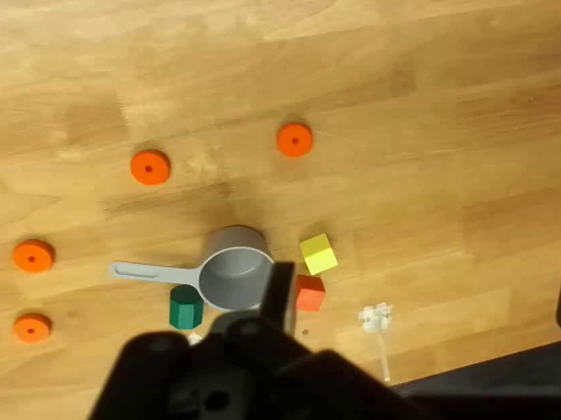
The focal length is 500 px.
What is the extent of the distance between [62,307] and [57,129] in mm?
211

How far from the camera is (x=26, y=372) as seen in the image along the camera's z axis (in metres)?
0.623

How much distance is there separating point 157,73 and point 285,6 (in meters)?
0.134

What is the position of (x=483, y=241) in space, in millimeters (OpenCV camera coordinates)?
(270, 42, 635)

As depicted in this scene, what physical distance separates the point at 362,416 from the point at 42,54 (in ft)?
1.552

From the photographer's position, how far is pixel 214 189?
1.789 ft

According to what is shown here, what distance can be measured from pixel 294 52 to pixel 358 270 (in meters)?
0.282

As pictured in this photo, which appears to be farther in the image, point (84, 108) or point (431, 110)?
point (431, 110)

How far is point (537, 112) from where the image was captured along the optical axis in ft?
1.822

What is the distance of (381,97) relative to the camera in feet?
1.711

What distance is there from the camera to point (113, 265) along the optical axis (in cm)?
55.4

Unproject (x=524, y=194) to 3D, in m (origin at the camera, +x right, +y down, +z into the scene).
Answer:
(0.314, -0.020, 0.608)

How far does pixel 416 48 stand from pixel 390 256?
0.257 m

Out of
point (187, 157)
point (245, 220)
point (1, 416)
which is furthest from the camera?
point (1, 416)

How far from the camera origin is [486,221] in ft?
2.035

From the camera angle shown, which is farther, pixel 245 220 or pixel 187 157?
pixel 245 220

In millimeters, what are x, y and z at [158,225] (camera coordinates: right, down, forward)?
(-131, 17, 556)

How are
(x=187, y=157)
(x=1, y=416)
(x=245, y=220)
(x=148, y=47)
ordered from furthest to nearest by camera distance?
1. (x=1, y=416)
2. (x=245, y=220)
3. (x=187, y=157)
4. (x=148, y=47)

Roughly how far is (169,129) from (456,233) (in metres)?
0.371

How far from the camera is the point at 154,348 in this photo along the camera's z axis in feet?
0.352

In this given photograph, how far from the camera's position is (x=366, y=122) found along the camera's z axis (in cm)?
53.3

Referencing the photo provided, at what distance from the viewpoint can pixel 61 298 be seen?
1.911ft

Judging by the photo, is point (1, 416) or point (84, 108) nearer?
point (84, 108)
